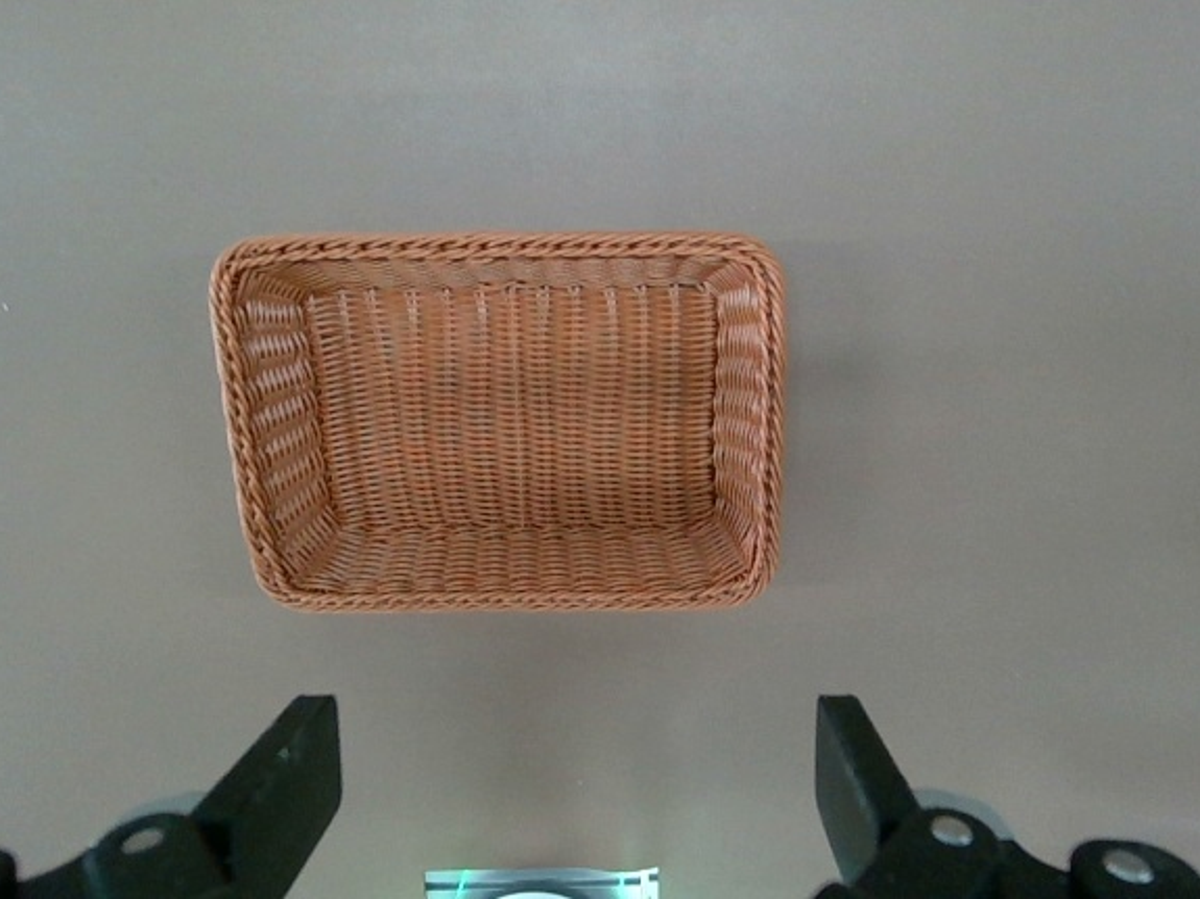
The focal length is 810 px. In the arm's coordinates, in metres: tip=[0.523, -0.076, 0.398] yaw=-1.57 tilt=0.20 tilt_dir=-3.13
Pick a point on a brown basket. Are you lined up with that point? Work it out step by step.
Brown basket: pixel (483, 420)
Going straight down, the gripper lands at: (612, 332)
Offset right in the image ≈ -0.091 m
Offset up in the image ≈ -0.060 m
Image right, in the arm's axes = (cos(yaw), sin(yaw)) = (cos(-1.57), sin(-1.57)) = (0.001, -1.000)
Image up, in the arm's axes = (-sin(yaw), cos(yaw)) = (1.000, 0.001)
Move = offset right * image right + offset up * image up = -0.091 * (0.001, -1.000) + (-0.060) * (1.000, 0.001) = (-0.060, 0.091) m
Target = tip + move = (0.523, -0.076) + (-0.060, 0.091) = (0.463, 0.015) m
Distance to move = sqrt((-0.060)^2 + 0.091^2) = 0.109 m
Lined up (within 0.02 m)? 0.109 >= 0.02, so no
